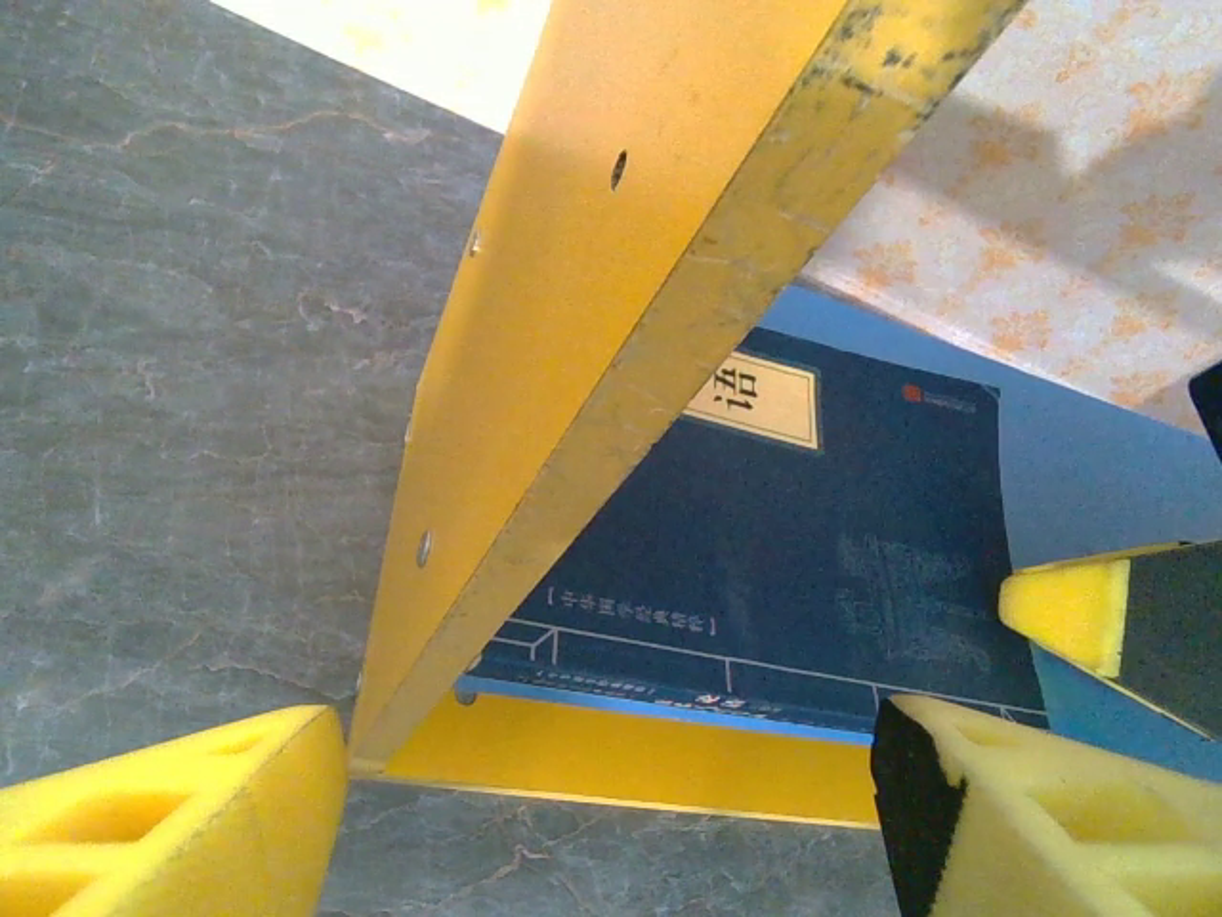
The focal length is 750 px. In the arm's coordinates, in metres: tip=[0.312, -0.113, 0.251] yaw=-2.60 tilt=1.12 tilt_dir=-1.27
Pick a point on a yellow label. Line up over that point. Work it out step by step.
Yellow label: pixel (757, 396)
Spot straight below the gripper: (330, 898)
Error right in the image ≈ 0.086 m
Error up in the image ≈ 0.137 m
Image right, in the arm's axes = (cos(yaw), sin(yaw)) = (cos(-2.60), sin(-2.60)) = (-0.857, -0.516)
Image up, in the arm's axes = (-sin(yaw), cos(yaw)) = (0.516, -0.857)
Move = error right × image right + error up × image up = 0.086 × (-0.857, -0.516) + 0.137 × (0.516, -0.857) = (-0.003, -0.162) m
Target = tip + move = (0.312, -0.113) + (-0.003, -0.162) = (0.309, -0.275) m
Length of the move = √((-0.003)² + (-0.162)²) = 0.162 m
Lined up to begin with (within 0.02 m)? 0.162 ≥ 0.02, so no
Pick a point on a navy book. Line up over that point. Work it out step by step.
Navy book: pixel (795, 564)
Spot straight below the gripper: (330, 898)
Error right in the image ≈ 0.095 m
Error up in the image ≈ 0.079 m
Image right, in the arm's axes = (cos(yaw), sin(yaw)) = (cos(-2.60), sin(-2.60)) = (-0.857, -0.516)
Image up, in the arm's axes = (-sin(yaw), cos(yaw)) = (0.516, -0.857)
Move = error right × image right + error up × image up = 0.095 × (-0.857, -0.516) + 0.079 × (0.516, -0.857) = (-0.041, -0.117) m
Target = tip + move = (0.312, -0.113) + (-0.041, -0.117) = (0.271, -0.230) m
Length of the move = √((-0.041)² + (-0.117)²) = 0.124 m
Lined up to begin with (within 0.02 m)? 0.124 ≥ 0.02, so no
